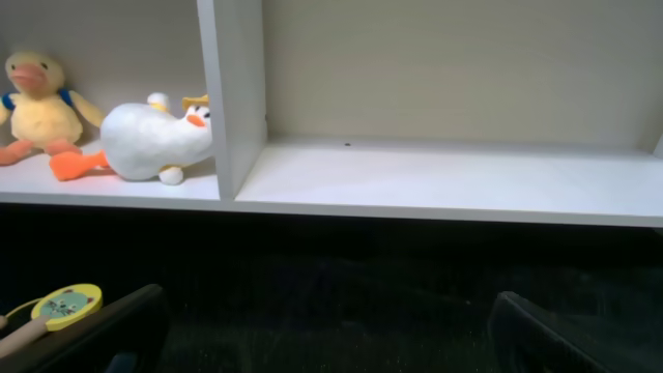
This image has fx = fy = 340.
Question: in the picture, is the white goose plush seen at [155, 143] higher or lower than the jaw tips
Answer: higher

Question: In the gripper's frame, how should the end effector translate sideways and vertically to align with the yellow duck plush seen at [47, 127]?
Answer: 32.5 cm left; 4.5 cm down

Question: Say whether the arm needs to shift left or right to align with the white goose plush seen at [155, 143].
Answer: left

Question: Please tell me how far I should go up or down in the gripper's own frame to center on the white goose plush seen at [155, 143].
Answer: 4.0 cm down

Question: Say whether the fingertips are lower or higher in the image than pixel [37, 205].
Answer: lower

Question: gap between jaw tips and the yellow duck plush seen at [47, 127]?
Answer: roughly 43.6 cm

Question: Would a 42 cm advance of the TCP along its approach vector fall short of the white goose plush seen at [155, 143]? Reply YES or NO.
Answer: NO

